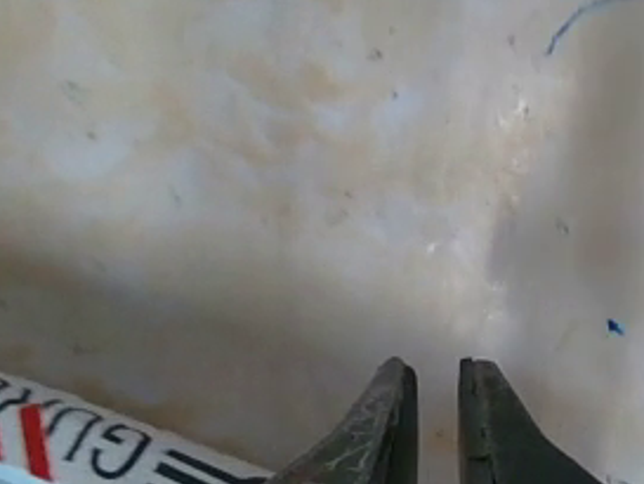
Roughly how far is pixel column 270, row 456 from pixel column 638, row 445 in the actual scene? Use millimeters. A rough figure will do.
It's about 81 mm.
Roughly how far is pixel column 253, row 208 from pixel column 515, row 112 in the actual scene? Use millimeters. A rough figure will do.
roughly 59 mm
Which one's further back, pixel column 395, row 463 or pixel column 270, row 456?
pixel column 270, row 456
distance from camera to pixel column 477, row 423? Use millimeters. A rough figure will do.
Approximately 111 mm.
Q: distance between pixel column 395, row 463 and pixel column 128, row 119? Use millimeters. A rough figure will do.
Somewhere around 119 mm.
